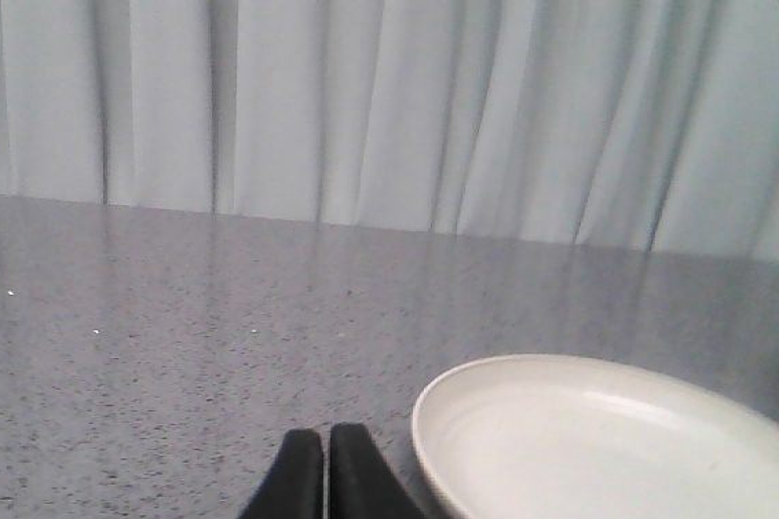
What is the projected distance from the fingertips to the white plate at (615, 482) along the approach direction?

6.6 in

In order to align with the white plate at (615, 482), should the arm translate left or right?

Right

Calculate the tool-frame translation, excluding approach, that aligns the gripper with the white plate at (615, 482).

5.6 in right, then 5.0 in down

